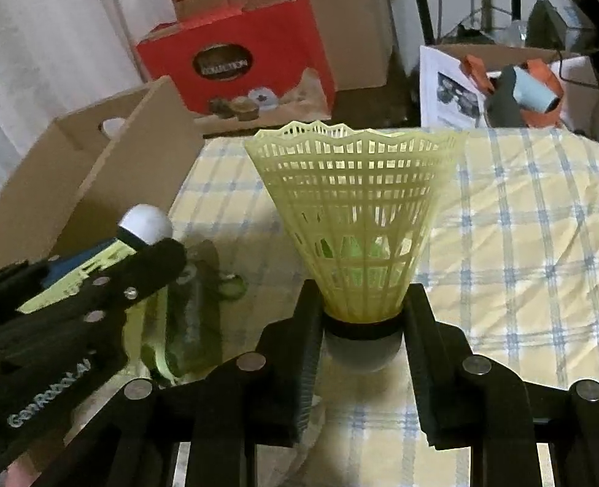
1. what depth is the spot at pixel (522, 69) at
Options: 53.3 centimeters | 26.6 centimeters | 37.7 centimeters
53.3 centimeters
2. Work out which of the spot at pixel (289, 197) and the spot at pixel (579, 310) is closer to the camera.
Options: the spot at pixel (579, 310) | the spot at pixel (289, 197)
the spot at pixel (289, 197)
3. Which sits further from the lens, the spot at pixel (257, 272) or the spot at pixel (302, 347)?
Options: the spot at pixel (302, 347) | the spot at pixel (257, 272)
the spot at pixel (257, 272)
4. Is it the spot at pixel (89, 333) or the spot at pixel (212, 268) that's closer to the camera?
Options: the spot at pixel (212, 268) | the spot at pixel (89, 333)
the spot at pixel (89, 333)
5. How much is the distance from the spot at pixel (212, 268) to the spot at pixel (522, 69)?
Options: 160.5 centimeters | 259.3 centimeters | 61.5 centimeters | 99.3 centimeters
61.5 centimeters
6. Estimate how far the spot at pixel (289, 197) lies from the spot at pixel (257, 272) in the physical scene.
Options: 18.7 centimeters | 27.2 centimeters
18.7 centimeters
